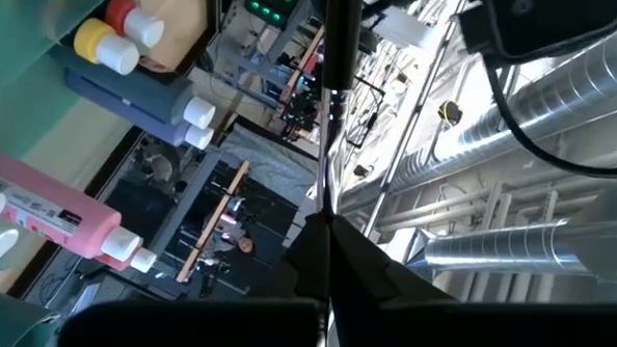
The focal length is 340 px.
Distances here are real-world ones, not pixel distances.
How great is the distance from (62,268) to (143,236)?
0.608 metres

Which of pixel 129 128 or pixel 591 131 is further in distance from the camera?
pixel 591 131

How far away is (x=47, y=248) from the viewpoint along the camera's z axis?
0.485 metres

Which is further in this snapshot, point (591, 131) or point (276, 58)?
point (276, 58)

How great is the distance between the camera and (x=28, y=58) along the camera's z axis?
0.224 metres

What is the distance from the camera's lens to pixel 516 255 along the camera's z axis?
210.8 centimetres

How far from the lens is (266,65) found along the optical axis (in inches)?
136.65

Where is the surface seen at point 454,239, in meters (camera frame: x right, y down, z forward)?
(1.169, 0.530, 2.742)

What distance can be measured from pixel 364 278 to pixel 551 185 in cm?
331.1

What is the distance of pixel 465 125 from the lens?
366.1 centimetres

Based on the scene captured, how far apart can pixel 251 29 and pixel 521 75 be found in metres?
2.799

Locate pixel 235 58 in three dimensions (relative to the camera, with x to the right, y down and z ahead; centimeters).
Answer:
(-75.4, -117.7, 342.8)

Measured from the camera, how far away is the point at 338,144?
0.094 metres

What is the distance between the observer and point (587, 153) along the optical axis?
2608 mm

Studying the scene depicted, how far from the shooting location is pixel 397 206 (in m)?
4.616

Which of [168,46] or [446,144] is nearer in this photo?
[168,46]

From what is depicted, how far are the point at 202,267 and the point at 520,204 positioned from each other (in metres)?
2.943

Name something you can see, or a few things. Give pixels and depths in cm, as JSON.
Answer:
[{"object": "thin dark brush", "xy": [329, 112], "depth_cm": 9.0}]
